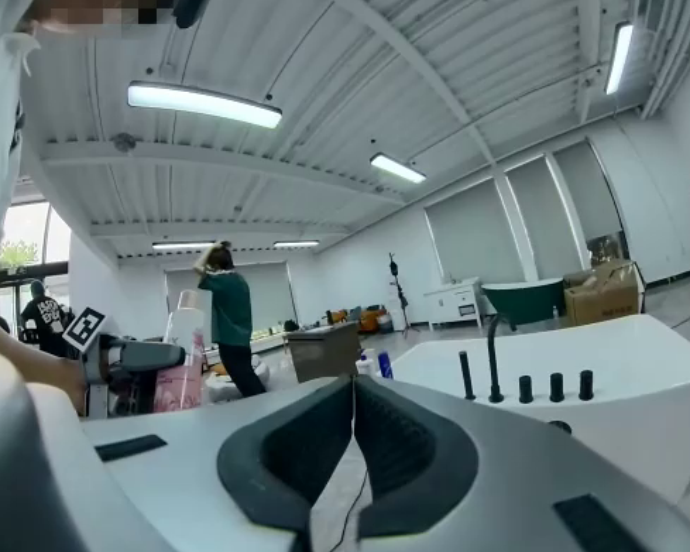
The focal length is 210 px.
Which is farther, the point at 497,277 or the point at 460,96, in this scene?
the point at 497,277

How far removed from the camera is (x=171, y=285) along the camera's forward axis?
14.437 ft

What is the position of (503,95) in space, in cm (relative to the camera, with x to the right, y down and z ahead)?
(192.6, -221.1, 173.0)

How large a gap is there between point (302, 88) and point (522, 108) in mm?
2938

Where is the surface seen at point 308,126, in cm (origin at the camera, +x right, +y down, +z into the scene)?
(-41.3, -164.4, 203.3)

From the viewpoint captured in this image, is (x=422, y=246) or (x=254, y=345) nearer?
(x=422, y=246)

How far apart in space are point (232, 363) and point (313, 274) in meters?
4.707

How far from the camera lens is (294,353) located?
256.8 centimetres

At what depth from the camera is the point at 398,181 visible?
371.1 cm

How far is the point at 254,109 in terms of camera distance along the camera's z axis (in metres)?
1.341

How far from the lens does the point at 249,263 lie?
5495mm

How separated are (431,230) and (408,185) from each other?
1.110 metres

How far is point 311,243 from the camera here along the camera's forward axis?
5369mm

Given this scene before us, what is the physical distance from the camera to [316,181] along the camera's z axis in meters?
2.844

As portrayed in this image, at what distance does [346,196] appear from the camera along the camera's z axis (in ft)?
13.041

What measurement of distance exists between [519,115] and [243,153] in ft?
12.555

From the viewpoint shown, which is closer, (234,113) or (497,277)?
(234,113)
